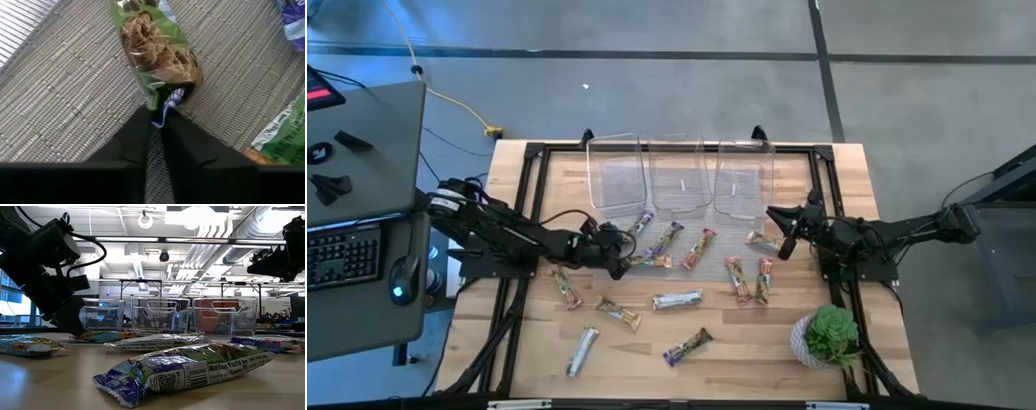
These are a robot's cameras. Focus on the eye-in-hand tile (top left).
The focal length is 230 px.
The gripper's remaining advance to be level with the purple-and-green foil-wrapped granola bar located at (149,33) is 0.5 centimeters.
